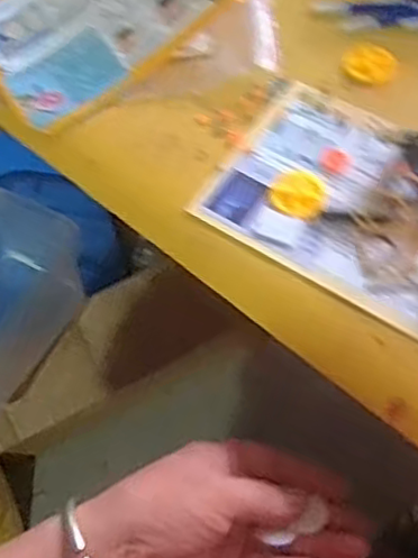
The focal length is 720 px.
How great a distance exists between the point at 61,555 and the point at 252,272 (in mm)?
189

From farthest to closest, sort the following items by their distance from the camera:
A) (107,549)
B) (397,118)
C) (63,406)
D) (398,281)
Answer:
(63,406), (397,118), (398,281), (107,549)

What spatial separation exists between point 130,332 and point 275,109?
45.2 cm

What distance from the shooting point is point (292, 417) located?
3.048 feet

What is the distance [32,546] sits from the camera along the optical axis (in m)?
0.398

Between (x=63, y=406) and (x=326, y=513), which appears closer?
(x=326, y=513)

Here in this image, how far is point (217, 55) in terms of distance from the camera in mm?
524

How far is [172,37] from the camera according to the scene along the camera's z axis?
52.4cm

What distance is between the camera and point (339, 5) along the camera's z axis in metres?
0.551

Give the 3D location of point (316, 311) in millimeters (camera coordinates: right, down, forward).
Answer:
(65, 19, 441)

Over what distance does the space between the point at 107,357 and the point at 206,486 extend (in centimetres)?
49.1

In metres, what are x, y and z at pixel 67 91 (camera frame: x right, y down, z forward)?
(-0.106, -0.140, 0.524)

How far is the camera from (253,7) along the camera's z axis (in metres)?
0.538

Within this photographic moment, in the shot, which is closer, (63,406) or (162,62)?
(162,62)

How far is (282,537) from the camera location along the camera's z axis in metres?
0.436

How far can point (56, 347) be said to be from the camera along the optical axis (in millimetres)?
865

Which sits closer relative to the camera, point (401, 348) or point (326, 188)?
point (401, 348)

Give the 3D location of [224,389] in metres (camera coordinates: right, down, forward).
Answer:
(0.025, 0.182, 1.233)

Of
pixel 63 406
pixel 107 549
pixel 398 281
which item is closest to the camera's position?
pixel 107 549

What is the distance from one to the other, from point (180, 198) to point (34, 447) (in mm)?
766

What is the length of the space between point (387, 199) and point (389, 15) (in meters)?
0.178

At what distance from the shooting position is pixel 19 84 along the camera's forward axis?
51.9 centimetres

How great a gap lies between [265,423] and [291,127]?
54.5 cm
